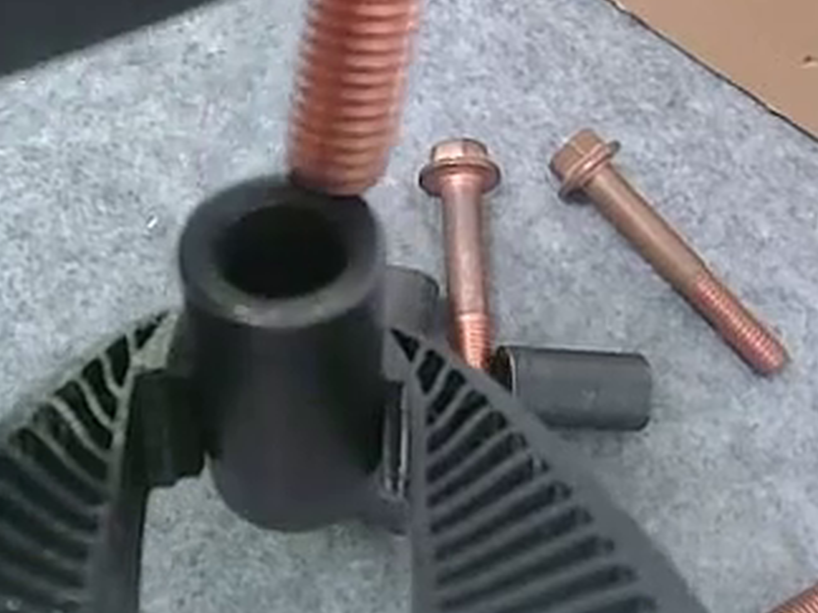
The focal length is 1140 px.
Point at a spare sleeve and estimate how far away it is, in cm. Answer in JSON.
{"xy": [579, 384], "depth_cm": 25.8}
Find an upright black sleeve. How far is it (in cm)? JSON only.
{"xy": [281, 341], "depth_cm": 9.6}
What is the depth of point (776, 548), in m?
0.262
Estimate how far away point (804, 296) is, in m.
0.299
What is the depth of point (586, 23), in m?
0.337
